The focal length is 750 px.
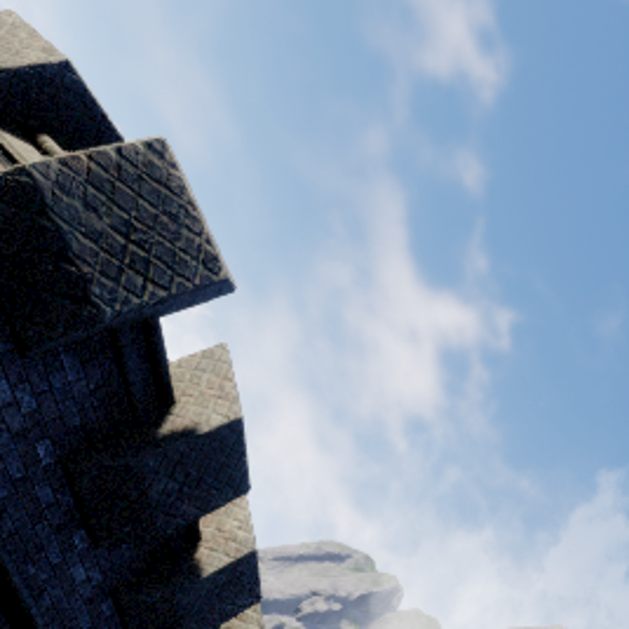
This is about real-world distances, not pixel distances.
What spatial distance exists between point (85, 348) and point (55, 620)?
3.93 metres

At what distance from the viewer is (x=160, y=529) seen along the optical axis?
8843 mm

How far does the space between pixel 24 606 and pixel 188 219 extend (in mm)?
4927

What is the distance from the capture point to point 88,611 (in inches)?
382

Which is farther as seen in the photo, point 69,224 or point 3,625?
point 3,625

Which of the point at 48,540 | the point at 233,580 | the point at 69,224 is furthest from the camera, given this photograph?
the point at 233,580

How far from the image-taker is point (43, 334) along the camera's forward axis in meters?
6.95

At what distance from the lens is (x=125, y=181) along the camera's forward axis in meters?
7.32

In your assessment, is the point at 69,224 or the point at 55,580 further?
the point at 55,580

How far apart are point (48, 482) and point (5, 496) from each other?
0.40 metres

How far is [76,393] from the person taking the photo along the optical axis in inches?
312

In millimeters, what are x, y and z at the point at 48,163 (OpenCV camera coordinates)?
(-2066, -1119, 7101)

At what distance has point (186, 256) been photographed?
24.2ft

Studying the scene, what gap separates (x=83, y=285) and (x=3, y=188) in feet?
3.01

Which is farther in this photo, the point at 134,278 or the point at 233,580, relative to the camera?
the point at 233,580

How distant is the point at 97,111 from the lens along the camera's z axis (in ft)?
30.4

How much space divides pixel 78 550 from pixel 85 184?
4.29 m

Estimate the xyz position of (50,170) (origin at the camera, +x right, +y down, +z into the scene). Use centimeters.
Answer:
(-205, -106, 709)

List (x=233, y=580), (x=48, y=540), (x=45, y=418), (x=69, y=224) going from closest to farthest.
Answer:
(x=69, y=224)
(x=45, y=418)
(x=48, y=540)
(x=233, y=580)

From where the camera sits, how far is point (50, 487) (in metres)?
8.33

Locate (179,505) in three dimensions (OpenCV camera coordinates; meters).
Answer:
(-1.49, 2.24, 8.80)

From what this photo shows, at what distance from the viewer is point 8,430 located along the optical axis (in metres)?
7.70

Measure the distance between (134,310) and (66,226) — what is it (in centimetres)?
83
